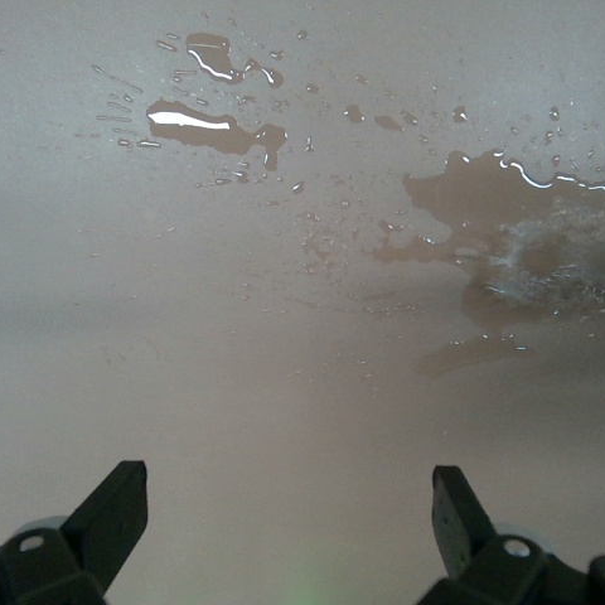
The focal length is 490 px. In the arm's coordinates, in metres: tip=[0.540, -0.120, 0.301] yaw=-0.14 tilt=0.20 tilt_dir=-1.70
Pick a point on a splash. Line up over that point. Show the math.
Splash: pixel (570, 260)
Going straight down, the gripper lands at: (309, 282)
Error right in the picture ≈ 0.245 m
Error up in the picture ≈ 0.016 m
Picture right, in the arm's axes = (cos(yaw), sin(yaw)) = (cos(-0.14), sin(-0.14)) = (0.990, -0.140)
Picture up, in the arm's axes = (-sin(yaw), cos(yaw)) = (0.140, 0.990)
Move = error right * picture right + error up * picture up = 0.245 * (0.990, -0.140) + 0.016 * (0.140, 0.990) = (0.245, -0.018) m
New position = tip + move = (0.540, -0.120) + (0.245, -0.018) = (0.785, -0.138) m
Distance to move = sqrt(0.245^2 + (-0.018)^2) = 0.246 m
Lined up to begin with (within 0.02 m)? 0.246 >= 0.02, so no
